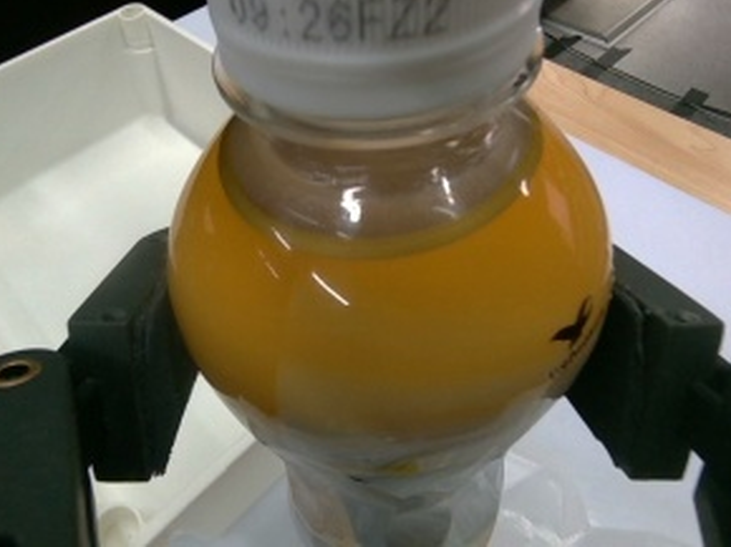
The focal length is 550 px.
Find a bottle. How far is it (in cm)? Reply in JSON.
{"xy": [389, 268], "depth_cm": 6.2}
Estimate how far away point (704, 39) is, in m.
1.608
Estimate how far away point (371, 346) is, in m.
0.062
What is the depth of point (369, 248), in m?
0.062
